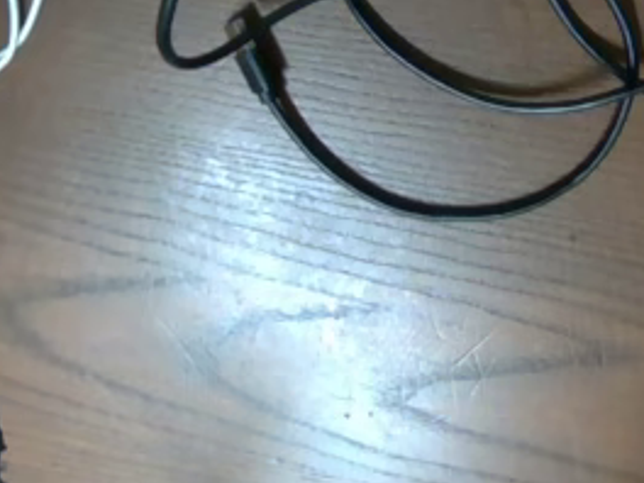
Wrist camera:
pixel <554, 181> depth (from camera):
32.0 centimetres.
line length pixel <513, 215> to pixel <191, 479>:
21.4 centimetres.
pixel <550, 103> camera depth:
30.5 centimetres.
